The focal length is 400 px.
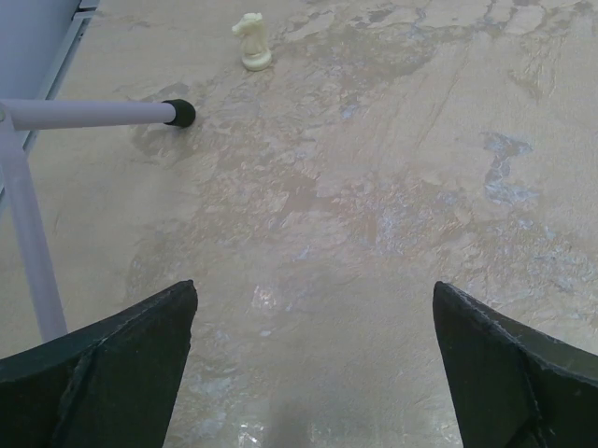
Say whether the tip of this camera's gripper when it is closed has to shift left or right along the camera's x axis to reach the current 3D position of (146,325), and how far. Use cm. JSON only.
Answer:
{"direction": "left", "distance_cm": 4.7}

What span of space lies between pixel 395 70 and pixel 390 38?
1.52 inches

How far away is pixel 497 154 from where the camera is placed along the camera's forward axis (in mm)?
257

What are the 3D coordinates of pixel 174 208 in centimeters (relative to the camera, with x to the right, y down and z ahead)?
(-8.3, -1.0, 27.9)

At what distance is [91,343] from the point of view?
9.2cm

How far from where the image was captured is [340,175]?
27.0 centimetres

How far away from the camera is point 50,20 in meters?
0.43

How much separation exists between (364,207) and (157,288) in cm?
13.7

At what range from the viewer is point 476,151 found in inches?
10.26

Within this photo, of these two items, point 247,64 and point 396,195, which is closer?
point 396,195

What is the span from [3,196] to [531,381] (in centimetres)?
35.4

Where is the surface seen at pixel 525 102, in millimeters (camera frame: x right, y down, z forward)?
(162, -88, 274)

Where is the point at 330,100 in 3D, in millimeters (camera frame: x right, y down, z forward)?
(24, -94, 304)

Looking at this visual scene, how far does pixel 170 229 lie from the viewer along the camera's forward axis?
0.27m

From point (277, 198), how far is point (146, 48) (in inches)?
8.33

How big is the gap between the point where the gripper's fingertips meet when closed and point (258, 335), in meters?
0.09

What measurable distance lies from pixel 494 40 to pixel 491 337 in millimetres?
300

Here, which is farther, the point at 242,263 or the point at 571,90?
the point at 571,90

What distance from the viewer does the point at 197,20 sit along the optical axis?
0.38 meters

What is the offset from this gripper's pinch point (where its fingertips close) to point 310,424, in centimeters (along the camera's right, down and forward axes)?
(0.0, 7.5, 5.1)

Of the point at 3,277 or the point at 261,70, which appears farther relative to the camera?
the point at 261,70

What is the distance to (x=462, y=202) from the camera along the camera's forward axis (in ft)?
0.80

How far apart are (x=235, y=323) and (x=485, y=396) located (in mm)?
160

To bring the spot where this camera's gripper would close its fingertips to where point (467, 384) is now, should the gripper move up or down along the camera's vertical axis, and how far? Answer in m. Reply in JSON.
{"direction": "down", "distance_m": 0.019}

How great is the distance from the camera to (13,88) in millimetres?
386

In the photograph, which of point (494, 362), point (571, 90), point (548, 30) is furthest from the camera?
point (548, 30)

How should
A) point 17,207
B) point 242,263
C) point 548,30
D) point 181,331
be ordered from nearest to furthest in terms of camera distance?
point 181,331
point 17,207
point 242,263
point 548,30
